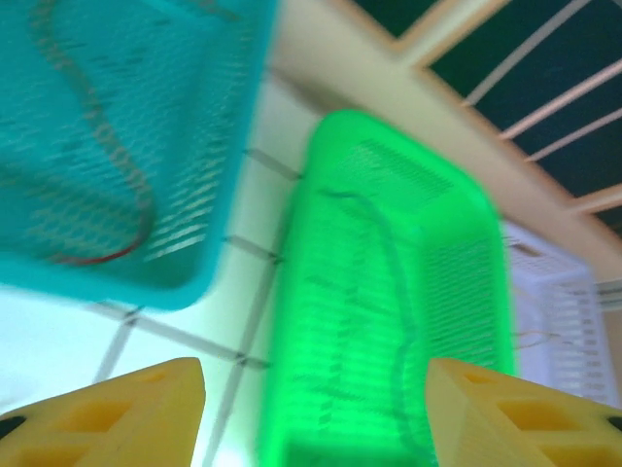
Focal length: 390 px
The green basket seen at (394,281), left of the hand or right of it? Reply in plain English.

To grasp the green basket seen at (394,281), the jaws have to slide right.

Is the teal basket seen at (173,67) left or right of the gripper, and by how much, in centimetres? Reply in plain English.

I need to move sideways to line up with the teal basket seen at (173,67), and the move is 13.8 centimetres left.

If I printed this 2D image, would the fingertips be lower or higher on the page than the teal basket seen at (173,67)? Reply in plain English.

The fingertips are lower in the 2D image.

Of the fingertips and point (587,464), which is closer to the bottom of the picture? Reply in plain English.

Point (587,464) is closer to the bottom edge than the fingertips.

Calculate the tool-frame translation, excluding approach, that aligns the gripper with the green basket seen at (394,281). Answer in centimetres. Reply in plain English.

The sideways and vertical offset from the gripper's axis to the green basket seen at (394,281) is 9.8 centimetres right and 18.0 centimetres down.

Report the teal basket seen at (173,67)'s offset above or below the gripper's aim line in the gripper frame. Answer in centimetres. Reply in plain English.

The gripper's vertical error to the teal basket seen at (173,67), expressed in its own frame, is 5.3 centimetres up.

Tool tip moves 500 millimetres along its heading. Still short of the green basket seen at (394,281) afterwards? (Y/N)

N

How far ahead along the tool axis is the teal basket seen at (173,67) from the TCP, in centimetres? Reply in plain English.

The forward distance from the fingertips along the gripper's axis to the teal basket seen at (173,67) is 34.3 centimetres.

